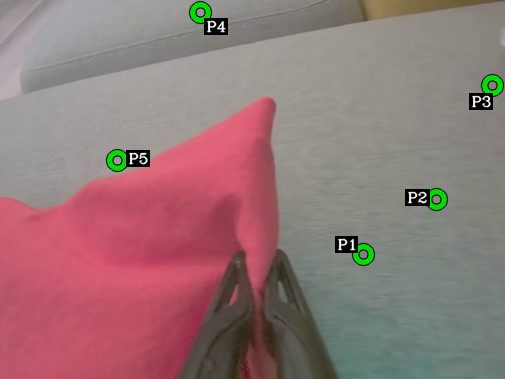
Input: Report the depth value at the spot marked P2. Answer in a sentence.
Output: That's 17.0 cm.
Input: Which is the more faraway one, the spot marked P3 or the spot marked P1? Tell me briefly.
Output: Probably the spot marked P3.
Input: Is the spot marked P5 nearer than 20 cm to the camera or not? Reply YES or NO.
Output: NO.
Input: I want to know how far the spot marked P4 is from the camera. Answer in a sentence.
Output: The depth is 51.5 cm.
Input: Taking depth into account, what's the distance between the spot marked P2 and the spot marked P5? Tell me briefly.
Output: Roughly 20.2 cm in a straight line.
